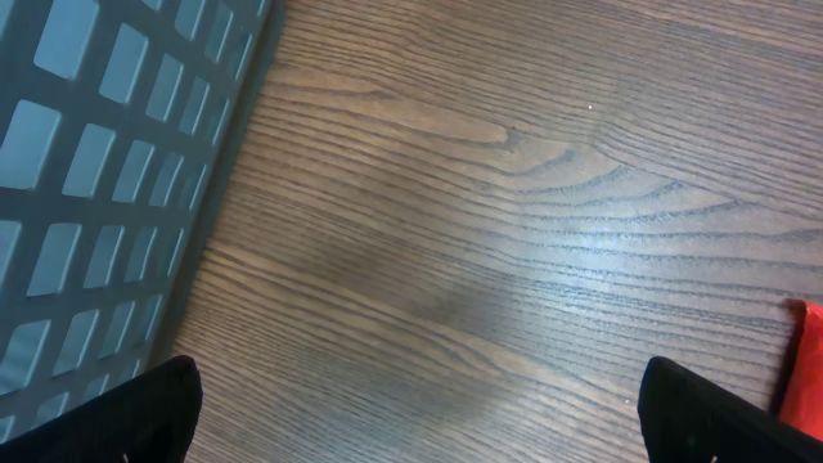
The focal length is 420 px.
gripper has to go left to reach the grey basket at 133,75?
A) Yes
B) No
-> A) Yes
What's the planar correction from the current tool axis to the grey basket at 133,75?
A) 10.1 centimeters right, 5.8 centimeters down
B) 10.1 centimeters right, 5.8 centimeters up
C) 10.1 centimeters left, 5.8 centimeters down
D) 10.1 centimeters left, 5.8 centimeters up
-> D) 10.1 centimeters left, 5.8 centimeters up
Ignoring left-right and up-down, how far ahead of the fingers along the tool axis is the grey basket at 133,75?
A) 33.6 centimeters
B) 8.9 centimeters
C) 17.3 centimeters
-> B) 8.9 centimeters
